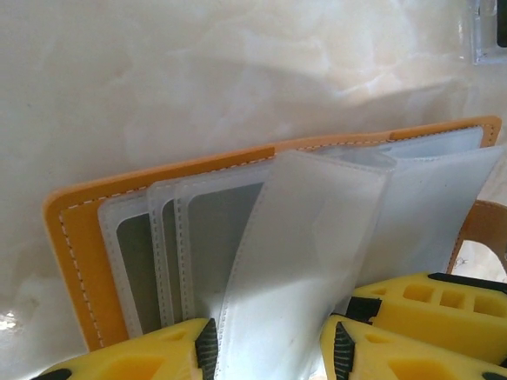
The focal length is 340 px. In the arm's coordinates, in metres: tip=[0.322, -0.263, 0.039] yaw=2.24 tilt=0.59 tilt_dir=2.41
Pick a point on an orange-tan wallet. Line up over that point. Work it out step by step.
Orange-tan wallet: pixel (493, 225)
Going straight down, the gripper lands at: (260, 320)
Gap right in the image ~ 0.114 m
Gap up in the image ~ 0.008 m
Image right, in the arm's axes = (cos(yaw), sin(yaw)) = (cos(2.24), sin(2.24)) = (-0.620, 0.784)
Image up, in the arm's axes = (-sin(yaw), cos(yaw)) = (-0.784, -0.620)
Move = gap right * image right + gap up * image up = 0.114 * (-0.620, 0.784) + 0.008 * (-0.784, -0.620) = (-0.077, 0.084) m
New position = tip + move = (0.322, -0.263) + (-0.077, 0.084) = (0.245, -0.179) m
Length of the move = sqrt((-0.077)**2 + 0.084**2) = 0.114 m
Already lined up (within 0.02 m)? 0.114 >= 0.02, so no
